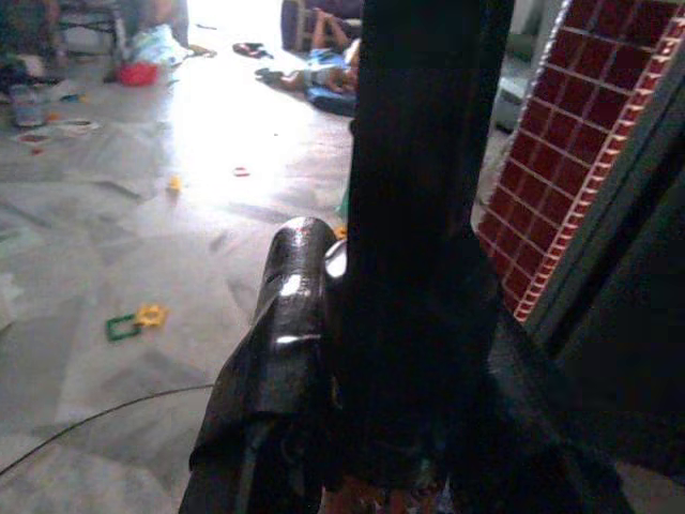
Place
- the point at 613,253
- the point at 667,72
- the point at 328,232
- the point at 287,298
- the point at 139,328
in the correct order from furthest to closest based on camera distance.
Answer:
the point at 139,328, the point at 613,253, the point at 667,72, the point at 328,232, the point at 287,298

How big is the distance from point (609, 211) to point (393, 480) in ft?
2.302

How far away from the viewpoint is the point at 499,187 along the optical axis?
0.785m

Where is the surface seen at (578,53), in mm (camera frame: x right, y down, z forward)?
(330, -287, 616)

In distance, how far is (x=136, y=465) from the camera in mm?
843

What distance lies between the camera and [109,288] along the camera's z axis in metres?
1.196

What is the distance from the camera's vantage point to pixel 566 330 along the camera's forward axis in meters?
0.797

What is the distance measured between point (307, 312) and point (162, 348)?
1113 mm

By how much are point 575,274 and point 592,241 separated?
0.219ft

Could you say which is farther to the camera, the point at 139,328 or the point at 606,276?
the point at 139,328

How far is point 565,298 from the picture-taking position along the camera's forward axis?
746 mm

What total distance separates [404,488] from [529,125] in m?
0.747

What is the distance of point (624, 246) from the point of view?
68.5 centimetres

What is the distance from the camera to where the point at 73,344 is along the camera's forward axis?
102.9 centimetres

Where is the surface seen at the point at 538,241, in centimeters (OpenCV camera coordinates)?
(31.9, -2.2, 72.0)

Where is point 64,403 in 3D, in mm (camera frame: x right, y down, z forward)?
(-592, 312, 915)

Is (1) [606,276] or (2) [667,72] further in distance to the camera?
(1) [606,276]

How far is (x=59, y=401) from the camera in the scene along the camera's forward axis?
915 millimetres

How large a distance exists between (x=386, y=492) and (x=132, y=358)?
110.6cm

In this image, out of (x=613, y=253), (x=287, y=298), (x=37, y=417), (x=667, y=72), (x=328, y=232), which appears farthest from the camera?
(x=37, y=417)

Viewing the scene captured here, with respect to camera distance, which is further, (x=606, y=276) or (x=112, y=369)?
(x=112, y=369)

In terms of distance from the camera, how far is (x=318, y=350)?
0.062 metres

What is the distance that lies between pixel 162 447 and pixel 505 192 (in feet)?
2.722
